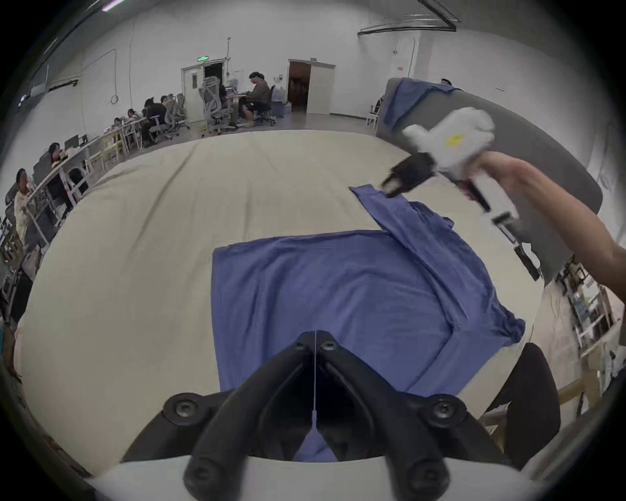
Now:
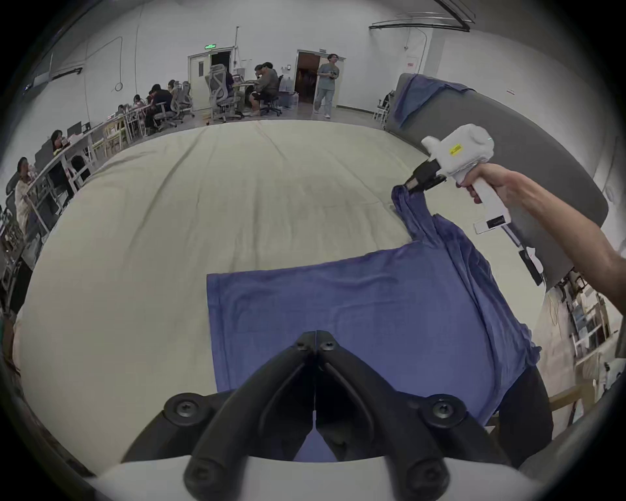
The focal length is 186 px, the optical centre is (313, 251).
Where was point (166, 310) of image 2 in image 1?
[163, 313]
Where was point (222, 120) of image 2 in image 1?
[217, 131]
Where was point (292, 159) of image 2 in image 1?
[284, 167]
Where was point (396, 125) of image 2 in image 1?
[387, 130]
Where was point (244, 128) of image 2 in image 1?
[238, 138]
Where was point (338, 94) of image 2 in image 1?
[331, 101]
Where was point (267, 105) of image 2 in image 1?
[260, 116]
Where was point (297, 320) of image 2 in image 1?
[288, 319]
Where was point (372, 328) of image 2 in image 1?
[362, 325]
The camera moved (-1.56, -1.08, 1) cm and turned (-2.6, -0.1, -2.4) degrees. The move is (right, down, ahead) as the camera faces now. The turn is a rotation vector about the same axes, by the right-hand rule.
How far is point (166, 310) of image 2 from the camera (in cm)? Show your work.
Same point in image 1: (163, 313)
Lens distortion: too large to triangulate
Depth ~ 19.8 cm
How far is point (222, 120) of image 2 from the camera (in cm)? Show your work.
Same point in image 1: (217, 131)
Lens distortion: too large to triangulate
Depth ~ 273.0 cm
